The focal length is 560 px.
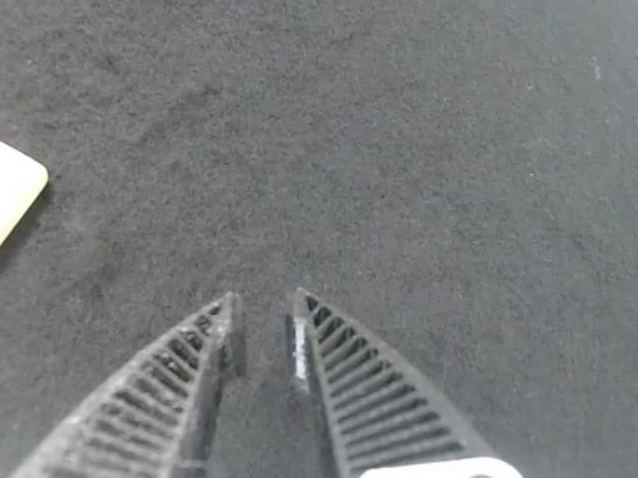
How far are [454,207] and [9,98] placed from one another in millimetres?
159

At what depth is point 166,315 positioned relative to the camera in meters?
0.166

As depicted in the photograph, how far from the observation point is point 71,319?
156 mm

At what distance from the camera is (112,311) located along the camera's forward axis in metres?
0.161

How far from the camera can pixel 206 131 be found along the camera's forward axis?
193 millimetres

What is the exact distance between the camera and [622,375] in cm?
21.9

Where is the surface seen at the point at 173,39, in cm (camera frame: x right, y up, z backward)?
(-5.2, 7.2, -20.1)

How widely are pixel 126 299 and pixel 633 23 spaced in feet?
0.991

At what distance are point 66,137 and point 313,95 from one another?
3.57 inches

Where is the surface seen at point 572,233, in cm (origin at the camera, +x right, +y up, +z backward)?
(10.3, 0.2, -23.8)

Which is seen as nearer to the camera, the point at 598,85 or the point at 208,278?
the point at 208,278

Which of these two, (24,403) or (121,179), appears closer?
(24,403)

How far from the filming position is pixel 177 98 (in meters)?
0.193

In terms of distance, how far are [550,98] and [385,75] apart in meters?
0.084

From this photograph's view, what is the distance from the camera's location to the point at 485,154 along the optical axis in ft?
0.776

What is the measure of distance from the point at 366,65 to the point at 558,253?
107 mm

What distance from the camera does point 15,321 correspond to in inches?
5.93

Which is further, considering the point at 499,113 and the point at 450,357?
the point at 499,113

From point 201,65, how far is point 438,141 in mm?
97

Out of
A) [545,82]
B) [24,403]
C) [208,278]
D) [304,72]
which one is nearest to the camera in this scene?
[24,403]

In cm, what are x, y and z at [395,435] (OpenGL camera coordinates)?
(1.2, -3.1, -9.2)

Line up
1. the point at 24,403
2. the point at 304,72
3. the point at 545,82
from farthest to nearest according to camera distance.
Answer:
1. the point at 545,82
2. the point at 304,72
3. the point at 24,403

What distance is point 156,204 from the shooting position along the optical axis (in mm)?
177
